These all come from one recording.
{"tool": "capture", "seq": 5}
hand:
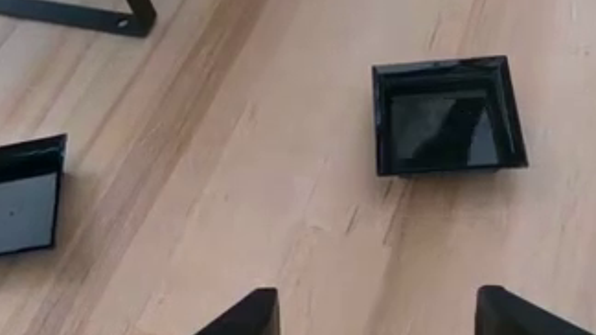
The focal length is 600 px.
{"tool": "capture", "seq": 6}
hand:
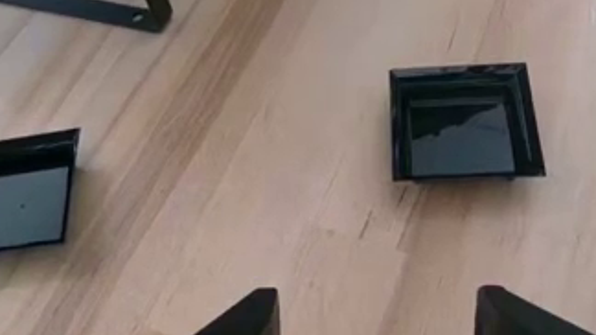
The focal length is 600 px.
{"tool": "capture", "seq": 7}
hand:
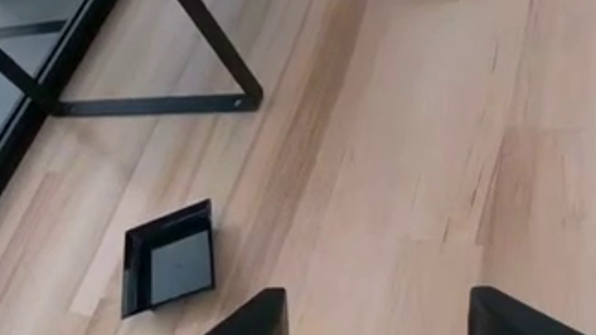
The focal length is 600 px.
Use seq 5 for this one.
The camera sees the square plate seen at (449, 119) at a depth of 27 centimetres.
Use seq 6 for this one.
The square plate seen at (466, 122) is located 18 centimetres from the end effector's fingertips.
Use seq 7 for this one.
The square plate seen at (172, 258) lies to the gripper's left.
